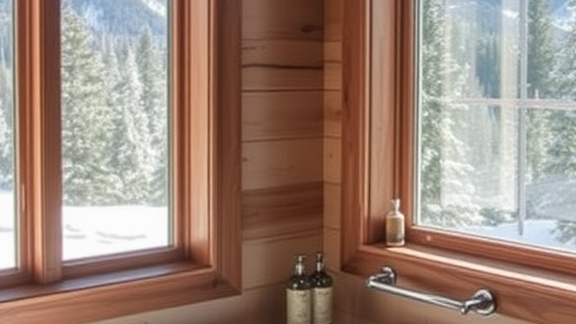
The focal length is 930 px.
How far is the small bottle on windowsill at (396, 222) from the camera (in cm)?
289.3
